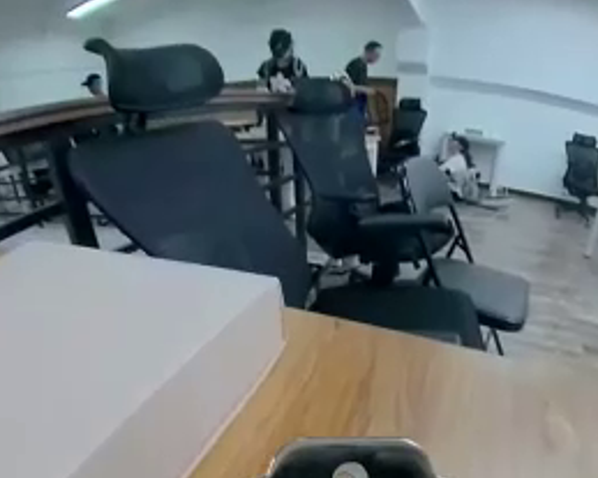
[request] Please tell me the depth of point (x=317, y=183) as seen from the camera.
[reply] 1.62 m
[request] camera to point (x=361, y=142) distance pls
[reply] 1.88 m
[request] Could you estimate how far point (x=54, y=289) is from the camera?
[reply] 0.26 m
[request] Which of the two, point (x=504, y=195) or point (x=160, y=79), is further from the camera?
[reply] Point (x=504, y=195)
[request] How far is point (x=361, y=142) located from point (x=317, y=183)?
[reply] 0.44 m
